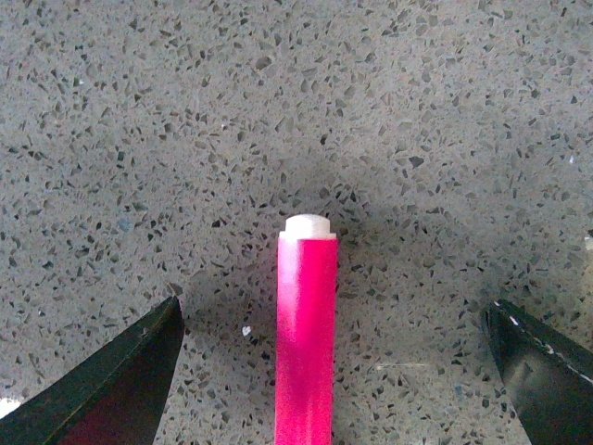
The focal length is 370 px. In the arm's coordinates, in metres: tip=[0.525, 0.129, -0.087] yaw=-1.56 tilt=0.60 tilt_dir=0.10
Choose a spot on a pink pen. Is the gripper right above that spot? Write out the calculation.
Pink pen: pixel (308, 247)
Going straight down, the gripper lands at: (326, 309)
Gap right in the picture ≈ -0.005 m
Gap up in the picture ≈ 0.017 m
Picture right, in the arm's axes = (cos(yaw), sin(yaw)) = (cos(-1.56), sin(-1.56)) = (0.011, -1.000)
Picture up, in the arm's axes = (-sin(yaw), cos(yaw)) = (1.000, 0.011)
Move = gap right × picture right + gap up × picture up = -0.005 × (0.011, -1.000) + 0.017 × (1.000, 0.011) = (0.017, 0.005) m
Target = tip + move = (0.525, 0.129) + (0.017, 0.005) = (0.542, 0.134) m
Distance to move = √(0.017² + 0.005²) = 0.018 m
Lined up (within 0.02 m)? 0.018 < 0.02, so yes
